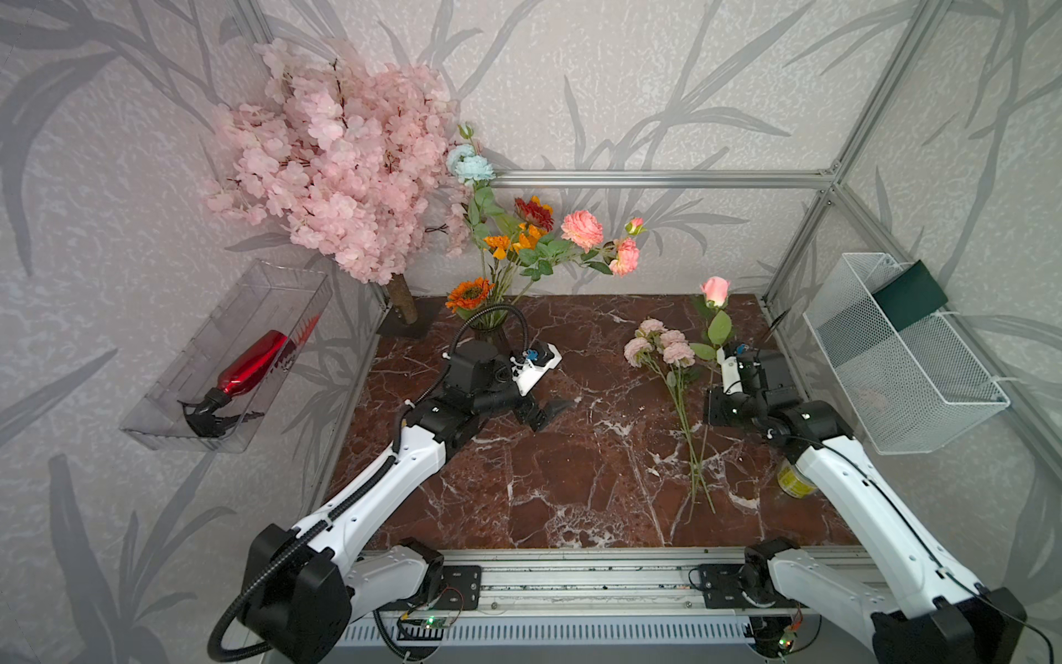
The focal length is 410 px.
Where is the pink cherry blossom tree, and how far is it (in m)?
(377, 193), 0.807 m
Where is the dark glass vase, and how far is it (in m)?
(484, 342), 0.637 m
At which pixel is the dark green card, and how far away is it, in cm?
(913, 295), 73.3 cm
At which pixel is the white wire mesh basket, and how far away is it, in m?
(925, 391), 0.613 m
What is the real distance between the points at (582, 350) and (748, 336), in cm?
47.1
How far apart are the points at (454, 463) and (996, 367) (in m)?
0.971
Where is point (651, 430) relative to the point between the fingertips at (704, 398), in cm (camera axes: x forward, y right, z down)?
15.7, -6.8, 10.1
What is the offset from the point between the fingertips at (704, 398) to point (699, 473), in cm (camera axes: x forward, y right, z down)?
8.6, 2.0, 17.8
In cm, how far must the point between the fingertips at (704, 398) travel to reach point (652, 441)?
19.9
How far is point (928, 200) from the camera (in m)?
0.751
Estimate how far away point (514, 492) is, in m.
0.868
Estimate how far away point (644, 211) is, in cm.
107.0
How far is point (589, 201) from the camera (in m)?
1.036
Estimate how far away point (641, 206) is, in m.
1.052
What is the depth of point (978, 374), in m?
0.625
